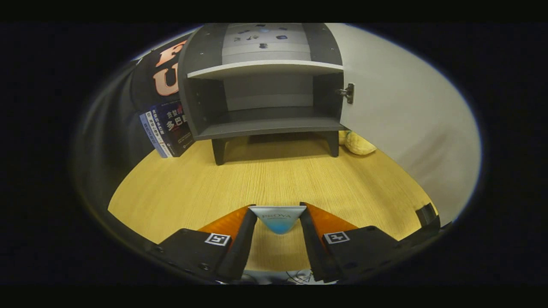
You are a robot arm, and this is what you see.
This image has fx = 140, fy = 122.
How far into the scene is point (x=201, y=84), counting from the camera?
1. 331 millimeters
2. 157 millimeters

1

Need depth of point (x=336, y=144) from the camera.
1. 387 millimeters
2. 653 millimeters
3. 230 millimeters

1

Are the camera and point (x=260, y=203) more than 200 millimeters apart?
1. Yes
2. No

1

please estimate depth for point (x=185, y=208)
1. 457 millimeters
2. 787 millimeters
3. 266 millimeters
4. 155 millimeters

3

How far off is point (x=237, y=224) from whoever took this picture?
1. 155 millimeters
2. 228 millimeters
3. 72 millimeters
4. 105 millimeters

4

